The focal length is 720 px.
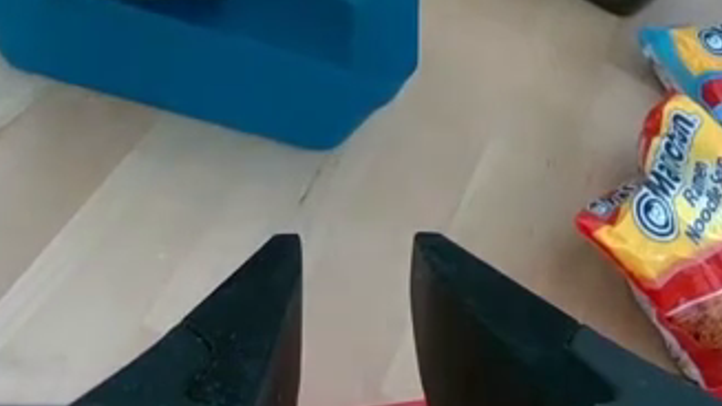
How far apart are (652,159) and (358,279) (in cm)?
14.8

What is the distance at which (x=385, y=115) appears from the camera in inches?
14.43

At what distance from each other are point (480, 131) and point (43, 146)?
0.722 feet

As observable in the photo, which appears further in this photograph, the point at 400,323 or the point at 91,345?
the point at 400,323

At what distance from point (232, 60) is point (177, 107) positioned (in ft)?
0.155

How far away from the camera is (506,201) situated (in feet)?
1.208

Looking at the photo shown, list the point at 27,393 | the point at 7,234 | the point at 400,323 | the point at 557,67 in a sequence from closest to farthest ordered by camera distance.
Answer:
the point at 27,393, the point at 7,234, the point at 400,323, the point at 557,67

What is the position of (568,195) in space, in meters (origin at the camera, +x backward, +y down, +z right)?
(-0.388, -0.005, 0.107)

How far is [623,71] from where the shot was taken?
0.458 meters

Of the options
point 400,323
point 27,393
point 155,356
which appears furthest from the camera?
point 400,323

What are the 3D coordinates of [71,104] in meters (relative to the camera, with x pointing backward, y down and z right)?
(-0.301, -0.043, -0.127)

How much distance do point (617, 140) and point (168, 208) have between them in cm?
26.2

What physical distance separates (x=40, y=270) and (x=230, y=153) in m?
0.097

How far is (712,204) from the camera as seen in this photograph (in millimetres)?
342

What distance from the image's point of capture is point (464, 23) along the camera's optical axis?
1.396 feet

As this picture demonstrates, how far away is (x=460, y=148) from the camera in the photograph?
375 mm

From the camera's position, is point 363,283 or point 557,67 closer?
point 363,283

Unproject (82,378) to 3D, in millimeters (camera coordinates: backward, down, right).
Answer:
(-252, 63, -100)

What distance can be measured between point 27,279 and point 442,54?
251 millimetres

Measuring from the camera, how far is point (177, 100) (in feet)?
1.004

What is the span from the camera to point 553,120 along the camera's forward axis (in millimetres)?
411

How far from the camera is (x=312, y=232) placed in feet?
1.039
